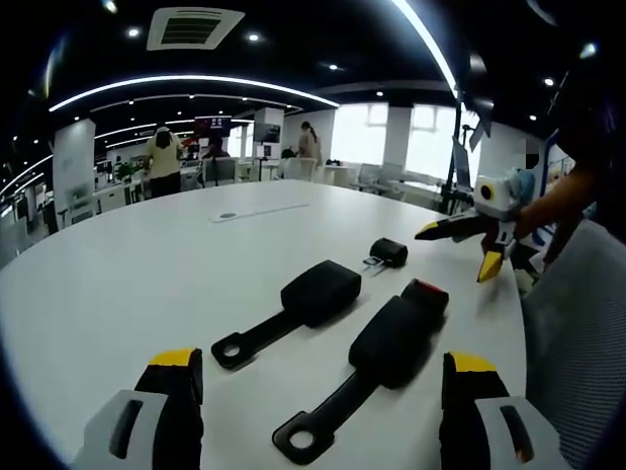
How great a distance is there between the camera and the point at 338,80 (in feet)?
11.657

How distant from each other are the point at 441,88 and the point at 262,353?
4.352 metres

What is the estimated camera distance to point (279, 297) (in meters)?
0.228

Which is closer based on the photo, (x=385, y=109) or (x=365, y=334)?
(x=365, y=334)

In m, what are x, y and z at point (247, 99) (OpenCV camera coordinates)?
(-1.624, -3.331, 4.347)

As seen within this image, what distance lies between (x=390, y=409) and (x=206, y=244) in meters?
0.354

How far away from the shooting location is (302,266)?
29.2 centimetres

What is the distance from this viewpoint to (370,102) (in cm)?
383.7

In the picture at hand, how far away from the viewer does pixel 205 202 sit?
642 millimetres

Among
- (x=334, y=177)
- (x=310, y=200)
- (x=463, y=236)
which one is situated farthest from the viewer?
(x=334, y=177)

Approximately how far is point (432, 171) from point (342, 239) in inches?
145.16

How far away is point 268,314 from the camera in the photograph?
7.93 inches

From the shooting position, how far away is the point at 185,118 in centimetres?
455.8

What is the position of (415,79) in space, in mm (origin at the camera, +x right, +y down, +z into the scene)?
(1815, -2898, 2848)

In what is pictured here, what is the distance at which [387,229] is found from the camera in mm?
464

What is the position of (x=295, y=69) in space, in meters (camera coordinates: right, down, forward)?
(-0.365, -3.239, 3.273)

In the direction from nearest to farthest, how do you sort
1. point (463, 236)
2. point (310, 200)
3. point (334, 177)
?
point (463, 236) < point (310, 200) < point (334, 177)

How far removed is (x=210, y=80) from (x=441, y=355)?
499.3 centimetres

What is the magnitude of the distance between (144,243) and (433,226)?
20.86 inches

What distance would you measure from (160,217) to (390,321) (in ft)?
2.003

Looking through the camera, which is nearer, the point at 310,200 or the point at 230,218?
the point at 230,218

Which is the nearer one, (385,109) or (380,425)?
(380,425)

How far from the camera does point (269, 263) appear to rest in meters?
0.295
